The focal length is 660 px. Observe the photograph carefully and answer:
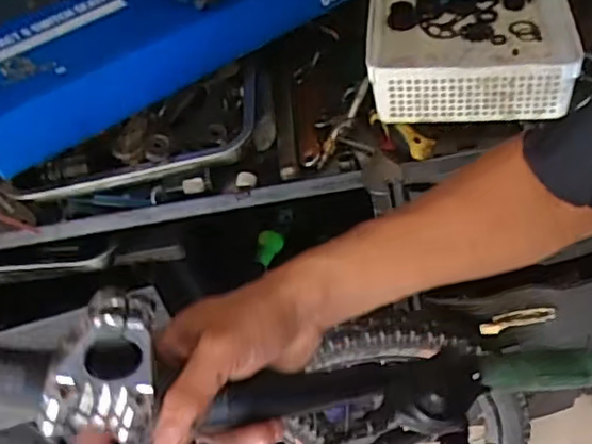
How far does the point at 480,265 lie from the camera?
0.46 metres

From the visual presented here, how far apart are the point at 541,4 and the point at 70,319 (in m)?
0.76

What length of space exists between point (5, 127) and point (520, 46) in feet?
2.04

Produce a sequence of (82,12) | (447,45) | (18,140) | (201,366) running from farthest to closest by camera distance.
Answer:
(447,45) → (82,12) → (18,140) → (201,366)

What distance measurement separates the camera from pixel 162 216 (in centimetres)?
82.0

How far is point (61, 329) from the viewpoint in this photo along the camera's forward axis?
0.90 m

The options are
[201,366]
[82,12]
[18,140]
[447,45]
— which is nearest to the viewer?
[201,366]

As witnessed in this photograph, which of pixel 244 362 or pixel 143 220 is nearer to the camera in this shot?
pixel 244 362

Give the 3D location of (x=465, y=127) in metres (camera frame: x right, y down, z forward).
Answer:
(0.208, -0.116, 0.781)

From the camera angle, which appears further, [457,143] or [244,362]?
[457,143]

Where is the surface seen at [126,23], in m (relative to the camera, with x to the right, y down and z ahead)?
(-0.188, -0.223, 0.764)

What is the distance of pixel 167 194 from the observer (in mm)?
836

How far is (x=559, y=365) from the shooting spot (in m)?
0.52

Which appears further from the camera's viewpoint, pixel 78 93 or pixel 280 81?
pixel 280 81

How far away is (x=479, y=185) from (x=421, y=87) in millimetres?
322

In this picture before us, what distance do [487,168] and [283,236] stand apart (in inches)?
40.24

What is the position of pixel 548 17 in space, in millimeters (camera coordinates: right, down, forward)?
(344, -280, 849)

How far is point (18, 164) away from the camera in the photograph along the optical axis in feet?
2.27

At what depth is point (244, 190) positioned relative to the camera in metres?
0.80

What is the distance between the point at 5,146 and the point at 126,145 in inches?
4.70

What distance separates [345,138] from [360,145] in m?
0.02

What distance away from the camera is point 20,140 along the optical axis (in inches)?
26.92

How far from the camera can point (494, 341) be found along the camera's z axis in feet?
3.25
